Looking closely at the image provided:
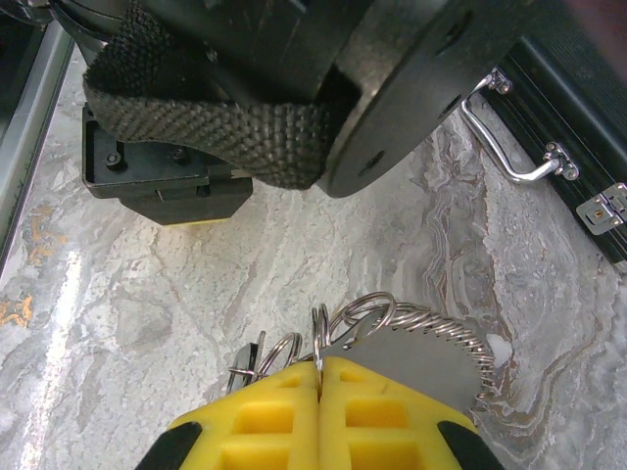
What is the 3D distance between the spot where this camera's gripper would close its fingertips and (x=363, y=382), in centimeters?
1.8

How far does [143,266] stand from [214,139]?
18.0 cm

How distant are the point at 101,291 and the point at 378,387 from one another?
7.23 inches

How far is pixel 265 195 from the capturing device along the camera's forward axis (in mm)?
259

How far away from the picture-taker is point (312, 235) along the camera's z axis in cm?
25.3

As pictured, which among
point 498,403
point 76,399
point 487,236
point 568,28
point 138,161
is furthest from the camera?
point 568,28

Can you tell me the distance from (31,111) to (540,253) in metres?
0.374

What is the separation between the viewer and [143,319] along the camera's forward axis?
20.5 cm

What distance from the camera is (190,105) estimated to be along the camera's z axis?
0.200 ft

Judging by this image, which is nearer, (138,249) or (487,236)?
(138,249)

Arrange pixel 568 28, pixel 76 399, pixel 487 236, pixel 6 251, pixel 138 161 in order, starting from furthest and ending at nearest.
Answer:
pixel 568 28 → pixel 487 236 → pixel 6 251 → pixel 76 399 → pixel 138 161

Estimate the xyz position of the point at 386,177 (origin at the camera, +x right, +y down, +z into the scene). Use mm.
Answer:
(54, -44, 291)

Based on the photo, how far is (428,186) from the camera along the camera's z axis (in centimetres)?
29.7

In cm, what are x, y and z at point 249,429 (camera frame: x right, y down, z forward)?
(-1.3, 3.7, 7.3)

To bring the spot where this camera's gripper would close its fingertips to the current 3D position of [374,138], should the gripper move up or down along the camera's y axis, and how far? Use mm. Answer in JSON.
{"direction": "up", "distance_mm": 51}

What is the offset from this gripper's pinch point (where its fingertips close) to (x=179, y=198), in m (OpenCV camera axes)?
(-0.055, -0.050, 0.058)

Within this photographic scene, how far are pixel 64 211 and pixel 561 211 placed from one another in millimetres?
368

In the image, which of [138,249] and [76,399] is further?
[138,249]

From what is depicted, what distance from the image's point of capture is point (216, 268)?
0.227m

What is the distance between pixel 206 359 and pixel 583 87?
338mm

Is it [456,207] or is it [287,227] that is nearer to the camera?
[287,227]

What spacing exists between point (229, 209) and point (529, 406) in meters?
0.217

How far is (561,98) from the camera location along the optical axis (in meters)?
0.297

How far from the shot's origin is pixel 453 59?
5.9 centimetres

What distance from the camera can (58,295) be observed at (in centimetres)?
20.0

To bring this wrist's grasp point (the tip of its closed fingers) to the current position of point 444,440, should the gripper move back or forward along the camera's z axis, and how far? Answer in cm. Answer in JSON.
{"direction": "back", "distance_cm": 3.5}

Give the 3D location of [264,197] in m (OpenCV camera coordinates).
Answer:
(-0.034, -0.026, 0.257)
